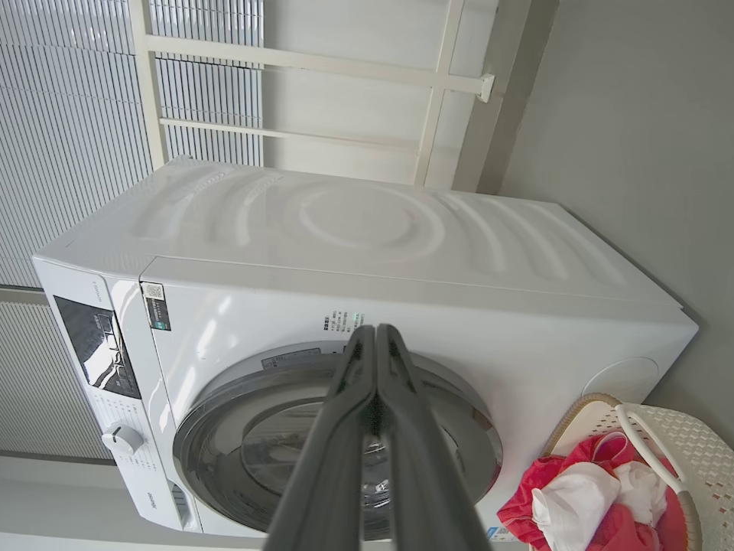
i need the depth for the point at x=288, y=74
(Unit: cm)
130.4 centimeters.
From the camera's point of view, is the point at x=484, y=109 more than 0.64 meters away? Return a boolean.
True
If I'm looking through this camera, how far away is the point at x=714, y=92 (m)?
0.522 meters.
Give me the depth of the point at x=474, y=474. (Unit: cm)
55.5 centimeters.
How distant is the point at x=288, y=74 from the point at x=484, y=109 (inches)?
25.9 inches.
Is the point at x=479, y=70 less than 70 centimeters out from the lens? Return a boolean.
False
